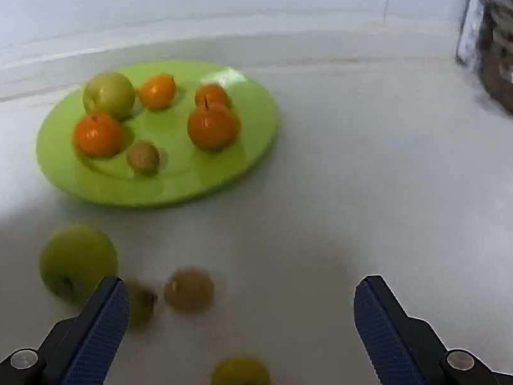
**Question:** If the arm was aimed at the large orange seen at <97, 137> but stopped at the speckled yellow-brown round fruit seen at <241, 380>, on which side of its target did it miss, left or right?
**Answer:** right

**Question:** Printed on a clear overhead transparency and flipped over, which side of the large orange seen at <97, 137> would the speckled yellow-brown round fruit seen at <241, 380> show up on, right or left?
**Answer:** left

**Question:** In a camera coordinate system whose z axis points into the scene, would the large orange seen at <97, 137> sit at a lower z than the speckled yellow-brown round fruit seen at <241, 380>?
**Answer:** no

